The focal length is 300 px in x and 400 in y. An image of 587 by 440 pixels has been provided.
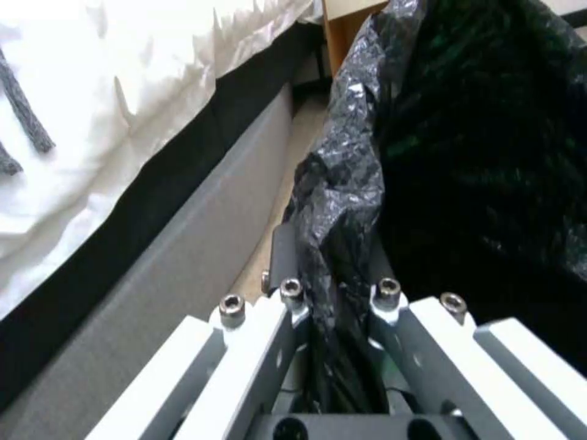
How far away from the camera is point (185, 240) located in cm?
53.2

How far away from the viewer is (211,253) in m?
0.594

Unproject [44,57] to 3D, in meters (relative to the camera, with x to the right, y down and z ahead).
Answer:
(-0.250, -0.123, 0.299)

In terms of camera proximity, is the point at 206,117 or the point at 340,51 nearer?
the point at 206,117

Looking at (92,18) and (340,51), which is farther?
(340,51)

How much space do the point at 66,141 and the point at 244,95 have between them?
1.596 ft

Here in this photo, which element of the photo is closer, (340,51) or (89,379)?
(89,379)

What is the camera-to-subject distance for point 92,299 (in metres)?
0.389

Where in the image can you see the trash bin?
(477, 152)

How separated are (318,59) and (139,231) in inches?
46.94

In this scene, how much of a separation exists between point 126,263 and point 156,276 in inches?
2.02

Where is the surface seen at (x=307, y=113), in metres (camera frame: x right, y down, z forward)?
(0.068, -0.354, 1.331)

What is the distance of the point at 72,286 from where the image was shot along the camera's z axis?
36.1 cm

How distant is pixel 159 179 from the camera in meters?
0.493

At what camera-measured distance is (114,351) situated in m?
0.420

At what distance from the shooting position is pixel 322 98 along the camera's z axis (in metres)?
1.413

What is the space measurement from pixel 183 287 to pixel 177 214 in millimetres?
99

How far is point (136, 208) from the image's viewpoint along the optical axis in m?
0.450
